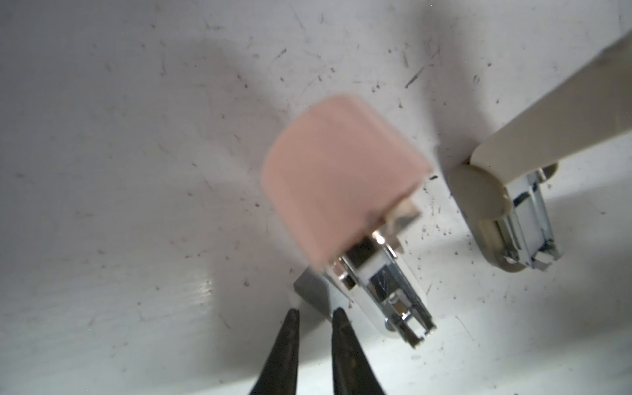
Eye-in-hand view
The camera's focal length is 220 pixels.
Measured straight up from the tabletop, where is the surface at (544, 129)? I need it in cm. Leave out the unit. 4.2
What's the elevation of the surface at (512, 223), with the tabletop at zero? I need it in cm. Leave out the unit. 1.6
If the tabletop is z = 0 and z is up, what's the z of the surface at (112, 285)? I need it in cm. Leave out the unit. 0.0
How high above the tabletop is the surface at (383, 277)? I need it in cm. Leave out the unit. 1.7
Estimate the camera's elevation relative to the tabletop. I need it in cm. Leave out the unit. 9.1
